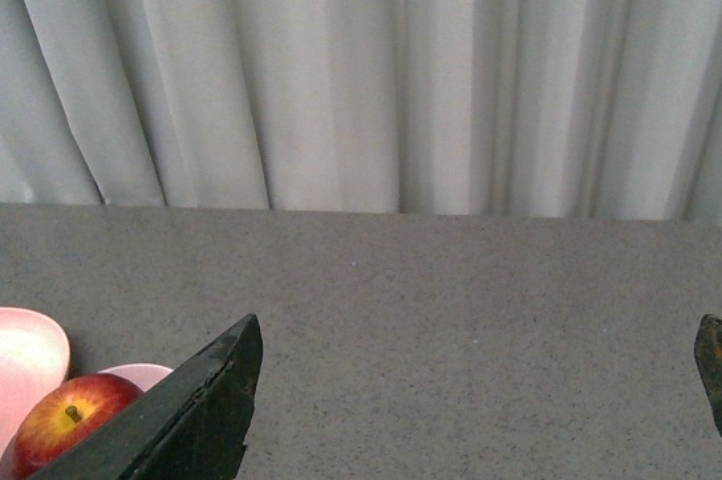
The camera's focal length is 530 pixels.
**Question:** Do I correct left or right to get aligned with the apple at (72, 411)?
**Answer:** Left

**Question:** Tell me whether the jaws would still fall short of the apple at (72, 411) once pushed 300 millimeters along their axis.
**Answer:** No

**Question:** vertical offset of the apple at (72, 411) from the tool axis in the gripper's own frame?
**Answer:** Down 200 millimeters

